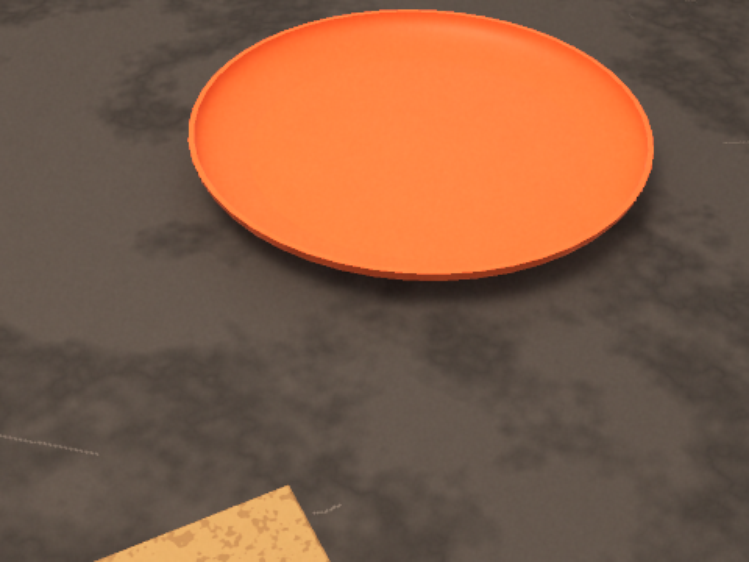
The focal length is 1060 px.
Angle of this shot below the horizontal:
42 degrees
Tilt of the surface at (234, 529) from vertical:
90 degrees
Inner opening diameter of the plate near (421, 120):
7.2 inches
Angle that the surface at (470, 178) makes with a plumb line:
90 degrees
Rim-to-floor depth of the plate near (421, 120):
0.5 inches
